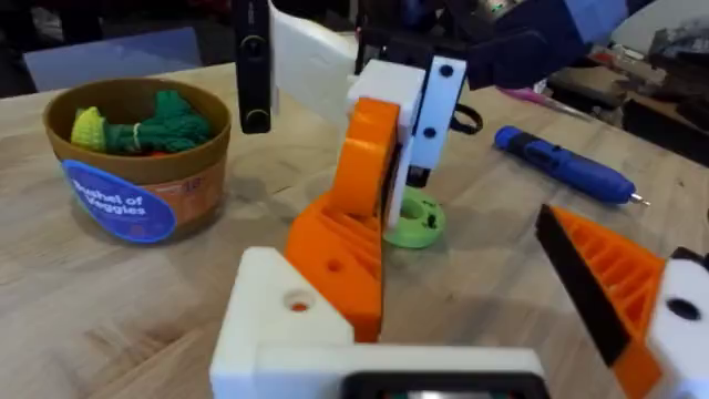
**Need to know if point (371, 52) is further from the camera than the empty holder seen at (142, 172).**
No

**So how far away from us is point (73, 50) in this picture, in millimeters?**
The depth is 1299 millimeters.

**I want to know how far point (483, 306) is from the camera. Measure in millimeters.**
Estimated at 380 millimeters.

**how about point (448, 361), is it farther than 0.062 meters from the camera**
Yes

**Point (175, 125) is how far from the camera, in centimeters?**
Roughly 34.2 centimeters from the viewpoint.

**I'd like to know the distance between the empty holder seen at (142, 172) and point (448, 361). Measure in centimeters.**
Around 27.5 centimeters.

